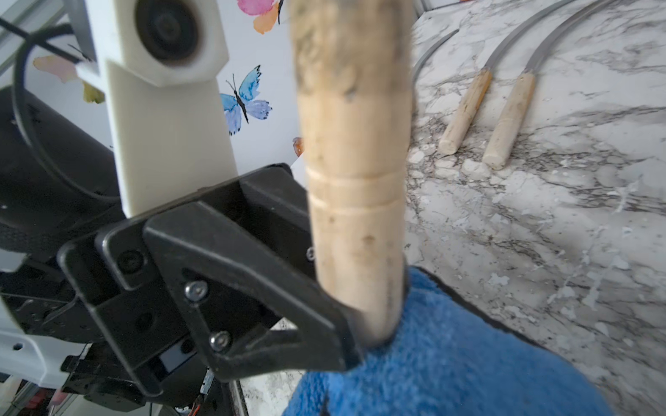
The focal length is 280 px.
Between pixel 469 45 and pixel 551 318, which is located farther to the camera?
pixel 469 45

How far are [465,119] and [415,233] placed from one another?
0.490 feet

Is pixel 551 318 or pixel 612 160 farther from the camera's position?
pixel 612 160

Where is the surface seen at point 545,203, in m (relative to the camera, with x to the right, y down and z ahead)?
(0.194, -0.004, 0.246)

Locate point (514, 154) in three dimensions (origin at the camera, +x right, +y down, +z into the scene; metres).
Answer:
(0.197, -0.054, 0.295)

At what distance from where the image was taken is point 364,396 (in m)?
0.061

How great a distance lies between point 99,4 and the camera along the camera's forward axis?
8.1 centimetres

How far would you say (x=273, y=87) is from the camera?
2.019ft

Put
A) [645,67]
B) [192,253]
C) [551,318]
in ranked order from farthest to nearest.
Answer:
[645,67] > [551,318] > [192,253]

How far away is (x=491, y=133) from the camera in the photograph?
1.085 ft

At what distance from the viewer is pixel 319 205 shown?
0.204 feet

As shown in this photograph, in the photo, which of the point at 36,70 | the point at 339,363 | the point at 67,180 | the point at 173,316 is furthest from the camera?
the point at 36,70

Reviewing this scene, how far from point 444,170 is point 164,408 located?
471 millimetres

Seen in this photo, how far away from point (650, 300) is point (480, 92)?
0.274m

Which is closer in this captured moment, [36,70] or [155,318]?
[155,318]

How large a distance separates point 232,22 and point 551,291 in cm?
62.2

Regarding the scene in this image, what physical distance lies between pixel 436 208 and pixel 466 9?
437 mm

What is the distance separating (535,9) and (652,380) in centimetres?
46.8

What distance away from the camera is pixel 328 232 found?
0.210ft

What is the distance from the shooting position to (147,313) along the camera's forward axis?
0.352ft

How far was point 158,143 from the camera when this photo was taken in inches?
4.15

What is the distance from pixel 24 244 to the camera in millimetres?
133

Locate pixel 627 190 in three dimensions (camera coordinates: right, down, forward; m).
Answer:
(0.238, -0.013, 0.212)
